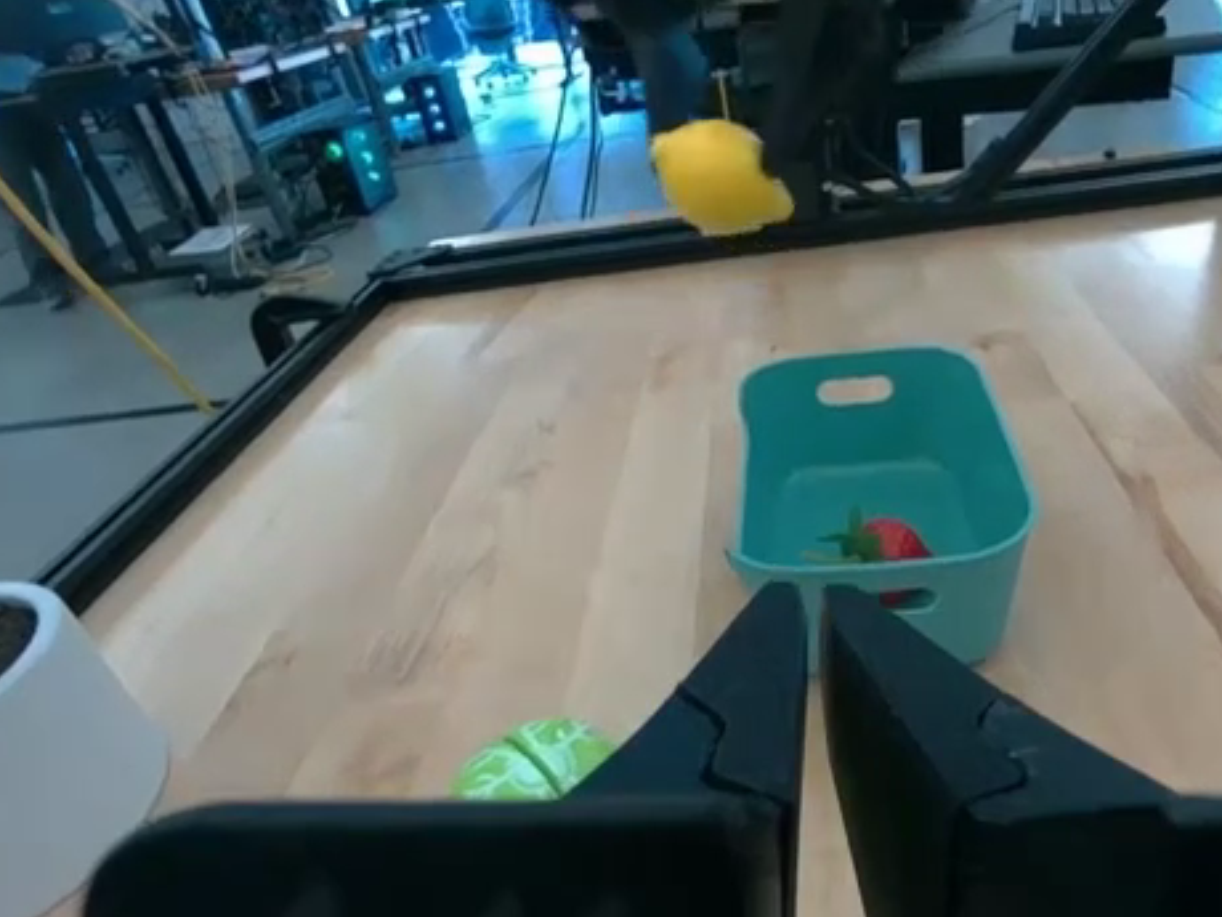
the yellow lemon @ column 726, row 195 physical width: 0.038 m.
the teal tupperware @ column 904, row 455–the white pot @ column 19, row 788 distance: 0.351 m.
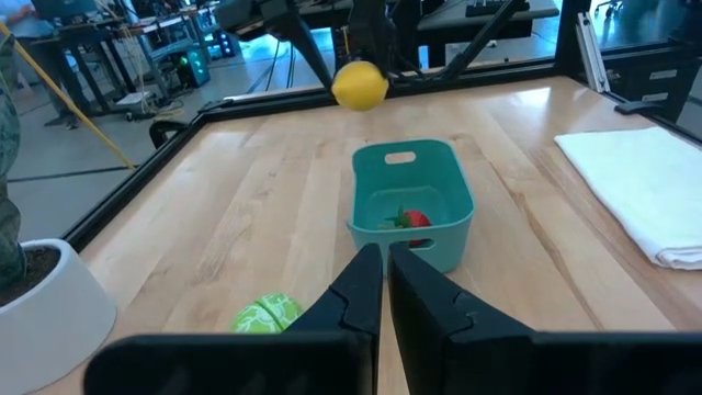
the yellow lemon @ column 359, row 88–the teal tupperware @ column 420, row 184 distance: 0.153 m.
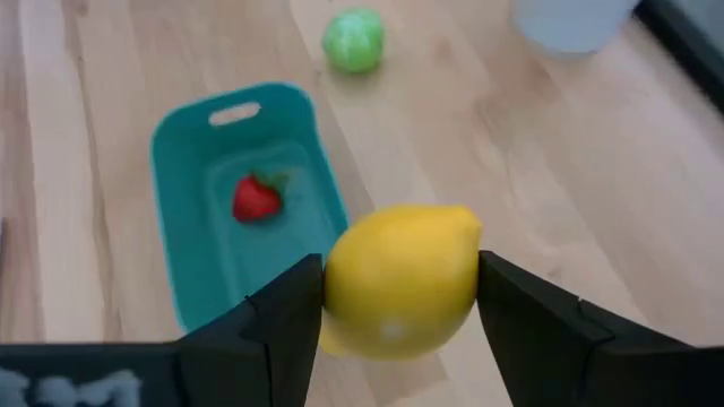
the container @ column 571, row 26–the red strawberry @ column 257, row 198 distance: 0.286 m.
